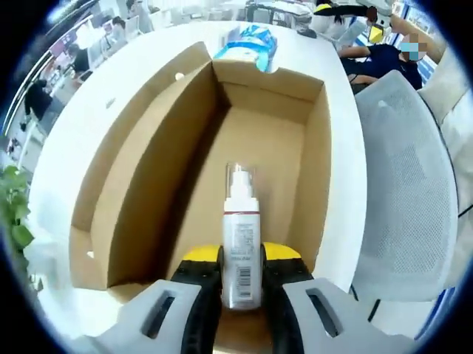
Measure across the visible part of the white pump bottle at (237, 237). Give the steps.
Real span ≈ 2.8 cm
Endpoints: (222, 237), (260, 237)
Span in the image = 260 - 222 = 38 px
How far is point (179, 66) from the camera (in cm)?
18.8
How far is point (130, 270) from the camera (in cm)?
10.5
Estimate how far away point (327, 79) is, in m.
0.297
